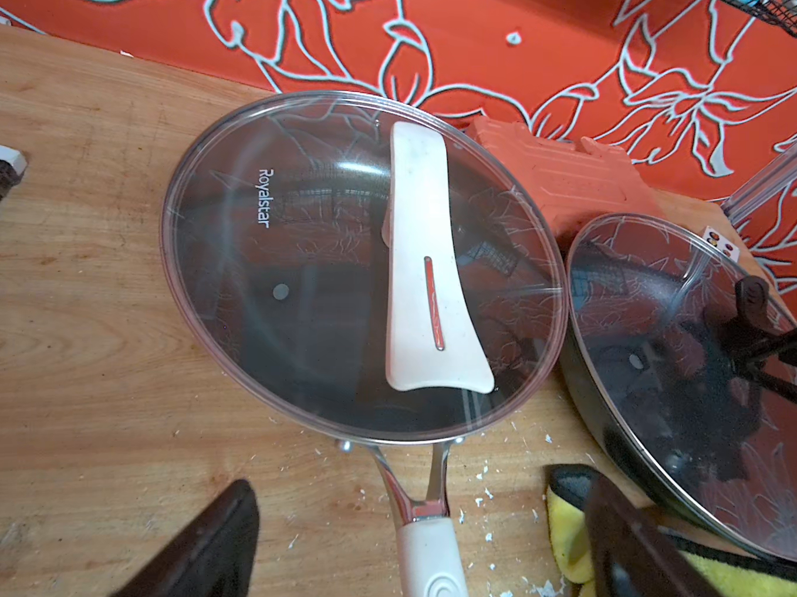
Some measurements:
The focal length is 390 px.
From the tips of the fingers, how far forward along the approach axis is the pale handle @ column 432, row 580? 41 mm.
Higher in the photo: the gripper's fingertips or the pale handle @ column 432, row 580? The gripper's fingertips.
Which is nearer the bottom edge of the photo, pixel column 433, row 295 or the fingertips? The fingertips.
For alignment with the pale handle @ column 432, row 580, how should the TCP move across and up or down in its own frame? Right: 7 mm, then down: 114 mm.
